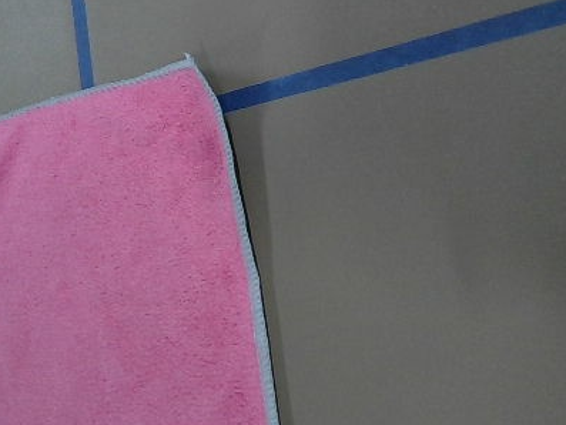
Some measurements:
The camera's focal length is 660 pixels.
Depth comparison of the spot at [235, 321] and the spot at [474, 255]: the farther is the spot at [235, 321].
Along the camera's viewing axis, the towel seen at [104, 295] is 364 mm out.
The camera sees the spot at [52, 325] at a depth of 384 mm.
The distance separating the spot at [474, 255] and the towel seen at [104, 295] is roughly 200 mm.
